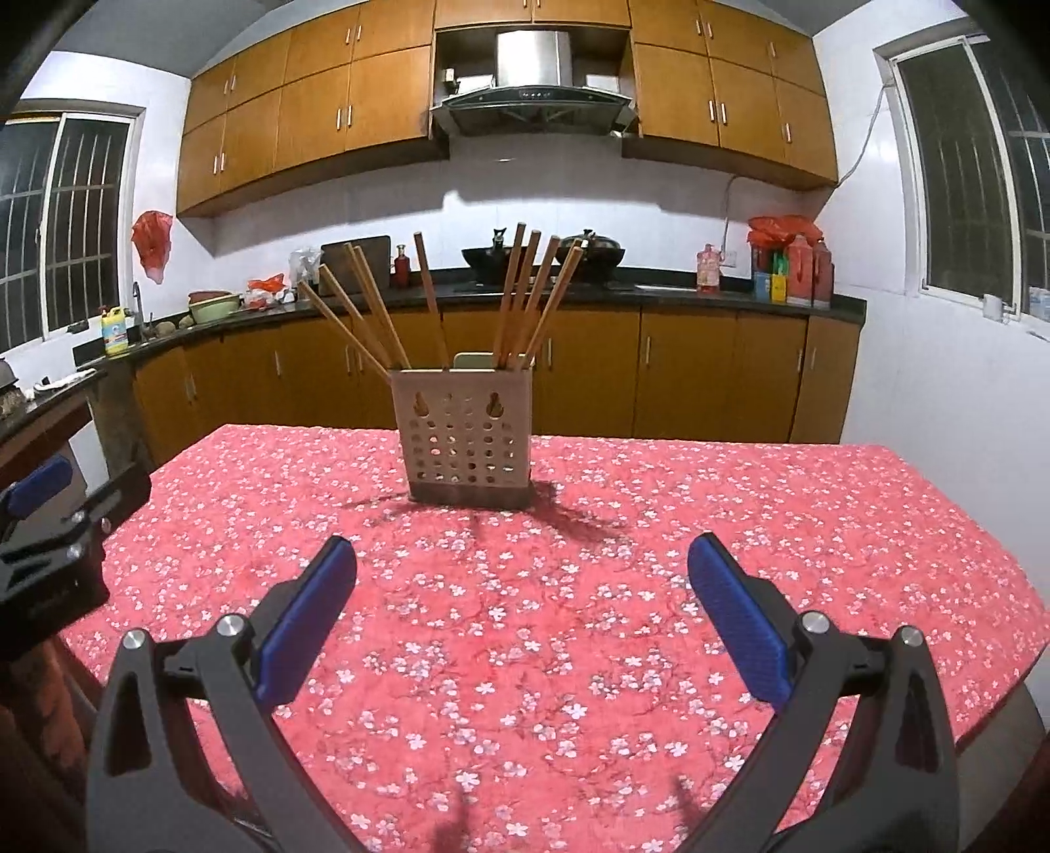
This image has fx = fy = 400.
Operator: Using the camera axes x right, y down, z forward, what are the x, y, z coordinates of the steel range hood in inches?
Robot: (1.6, -53.3, 48.5)
